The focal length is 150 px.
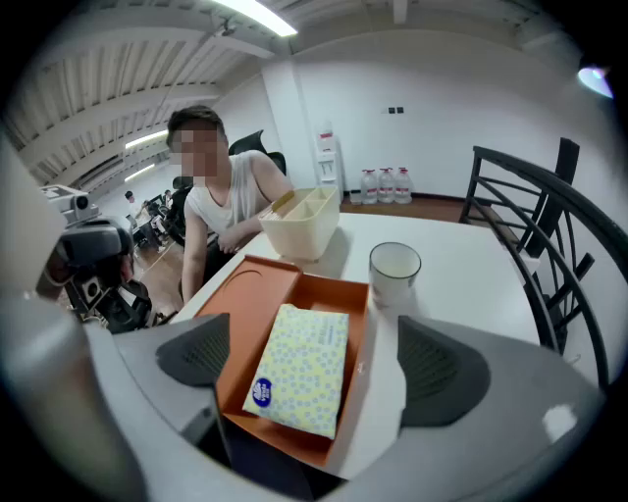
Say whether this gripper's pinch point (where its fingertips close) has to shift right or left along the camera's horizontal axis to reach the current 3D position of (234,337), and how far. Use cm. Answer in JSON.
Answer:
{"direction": "left", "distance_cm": 10.7}

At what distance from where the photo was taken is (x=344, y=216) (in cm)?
51.0

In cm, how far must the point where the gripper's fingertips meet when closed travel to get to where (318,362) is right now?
7.0

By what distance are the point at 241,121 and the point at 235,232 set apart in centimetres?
320.0

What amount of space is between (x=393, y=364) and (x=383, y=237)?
0.302 m

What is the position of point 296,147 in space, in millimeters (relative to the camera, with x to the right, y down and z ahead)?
(-284, -1684, 2214)

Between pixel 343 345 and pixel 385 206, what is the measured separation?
224.3 centimetres

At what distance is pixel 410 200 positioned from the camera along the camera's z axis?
195.0 centimetres

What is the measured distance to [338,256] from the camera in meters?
0.363

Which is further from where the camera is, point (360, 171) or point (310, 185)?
point (310, 185)

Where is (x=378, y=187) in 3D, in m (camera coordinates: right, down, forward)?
(0.973, -0.898, 2.040)

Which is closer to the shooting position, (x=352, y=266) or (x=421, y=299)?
(x=421, y=299)

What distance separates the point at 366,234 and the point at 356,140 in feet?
7.264

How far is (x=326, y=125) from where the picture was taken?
1664mm

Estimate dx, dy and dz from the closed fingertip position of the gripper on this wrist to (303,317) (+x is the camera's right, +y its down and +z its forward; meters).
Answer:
(-0.005, 0.033, 0.065)

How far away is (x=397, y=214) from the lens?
1.805 metres

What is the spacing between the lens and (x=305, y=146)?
2.155 m

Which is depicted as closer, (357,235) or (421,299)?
(421,299)

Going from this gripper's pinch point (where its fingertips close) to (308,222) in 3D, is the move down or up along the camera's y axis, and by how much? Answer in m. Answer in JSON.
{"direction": "up", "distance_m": 0.101}

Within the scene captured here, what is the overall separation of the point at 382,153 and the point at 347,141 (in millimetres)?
547

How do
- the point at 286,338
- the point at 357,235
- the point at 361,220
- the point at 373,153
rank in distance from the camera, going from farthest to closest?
the point at 373,153
the point at 361,220
the point at 357,235
the point at 286,338

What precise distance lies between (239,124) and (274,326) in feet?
11.949

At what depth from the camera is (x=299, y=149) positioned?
2213mm

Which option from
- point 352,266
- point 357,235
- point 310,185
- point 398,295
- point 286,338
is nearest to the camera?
point 286,338

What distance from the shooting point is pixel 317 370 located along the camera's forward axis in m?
0.123

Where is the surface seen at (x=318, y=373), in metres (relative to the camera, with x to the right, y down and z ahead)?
(0.005, 0.125, 0.121)

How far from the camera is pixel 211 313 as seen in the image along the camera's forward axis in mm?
213
